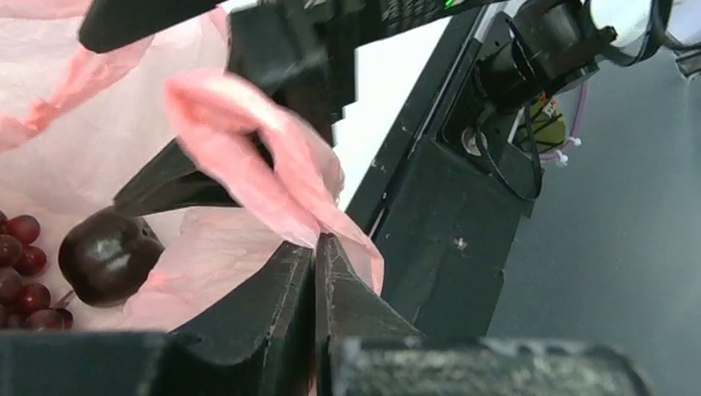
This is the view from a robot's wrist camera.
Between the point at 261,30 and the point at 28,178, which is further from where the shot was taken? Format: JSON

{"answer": "point at 28,178"}

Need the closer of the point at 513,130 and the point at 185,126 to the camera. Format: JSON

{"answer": "point at 185,126"}

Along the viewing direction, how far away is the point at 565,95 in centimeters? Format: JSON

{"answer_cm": 61.8}

